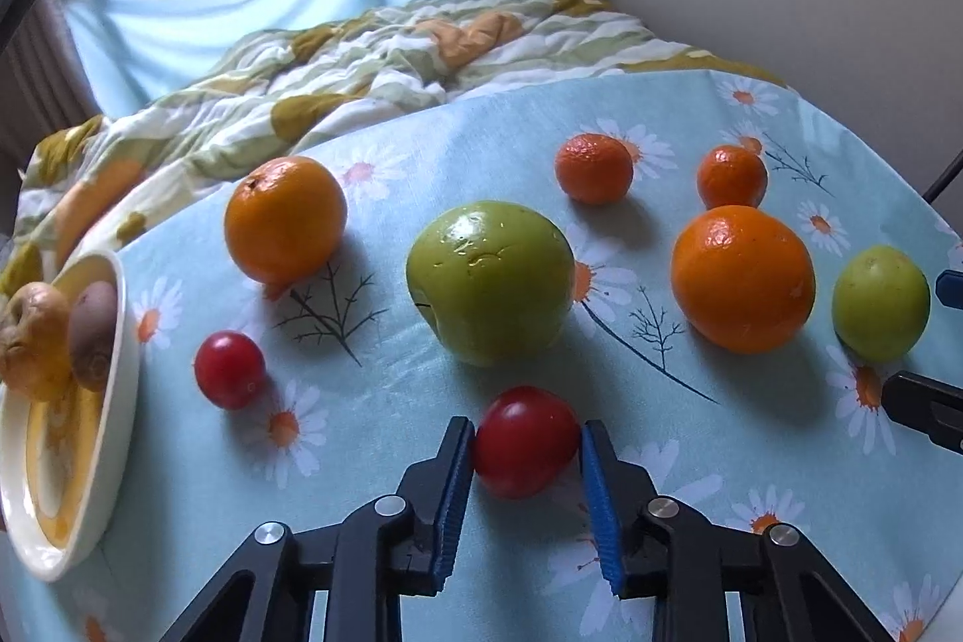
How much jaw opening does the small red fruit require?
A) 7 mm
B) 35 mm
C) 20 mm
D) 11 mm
B
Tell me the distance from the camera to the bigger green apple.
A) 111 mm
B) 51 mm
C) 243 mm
A
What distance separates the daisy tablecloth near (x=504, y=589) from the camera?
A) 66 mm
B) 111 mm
B
